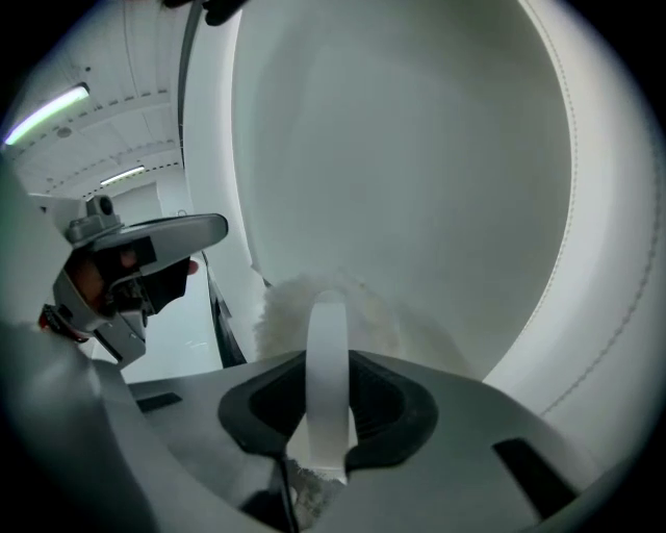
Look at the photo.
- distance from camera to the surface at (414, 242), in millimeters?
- The camera is 169 millimeters from the surface at (414, 242).
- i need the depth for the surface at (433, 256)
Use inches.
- Its depth is about 6.2 inches.
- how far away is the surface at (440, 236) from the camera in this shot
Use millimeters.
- Approximately 146 millimeters.
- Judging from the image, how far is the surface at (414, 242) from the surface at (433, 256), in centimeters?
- About 2.7 centimeters apart.
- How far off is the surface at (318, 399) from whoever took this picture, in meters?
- It's about 0.078 meters away.
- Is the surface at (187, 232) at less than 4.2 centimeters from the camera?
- no
